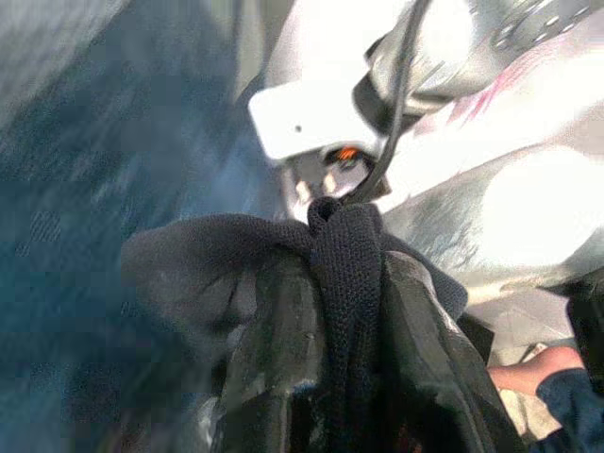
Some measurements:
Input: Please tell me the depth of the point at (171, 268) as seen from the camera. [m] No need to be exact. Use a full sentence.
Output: The point at (171, 268) lies at roughly 0.10m from the camera.
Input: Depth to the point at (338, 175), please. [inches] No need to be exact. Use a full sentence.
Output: The point at (338, 175) appears at a camera distance of 8in.
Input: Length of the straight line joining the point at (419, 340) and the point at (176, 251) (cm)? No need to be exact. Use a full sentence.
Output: Going straight from the point at (419, 340) to the point at (176, 251) covers 7cm.
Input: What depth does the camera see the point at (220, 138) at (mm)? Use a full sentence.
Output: The point at (220, 138) lies at roughly 303mm from the camera.
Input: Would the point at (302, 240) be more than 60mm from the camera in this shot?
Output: yes
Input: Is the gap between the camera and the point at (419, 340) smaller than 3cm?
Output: no
